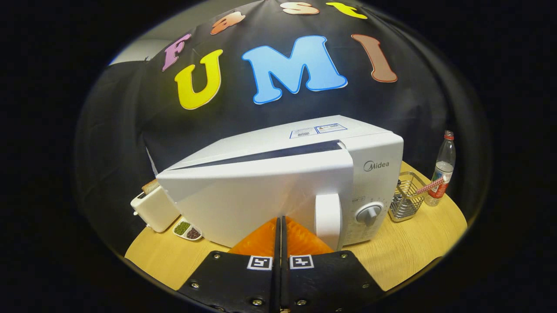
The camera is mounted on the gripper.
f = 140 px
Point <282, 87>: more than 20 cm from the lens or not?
yes
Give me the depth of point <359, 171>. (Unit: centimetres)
Close to 13.0 cm.
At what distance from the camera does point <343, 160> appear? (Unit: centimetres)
Maybe 10.6 cm.
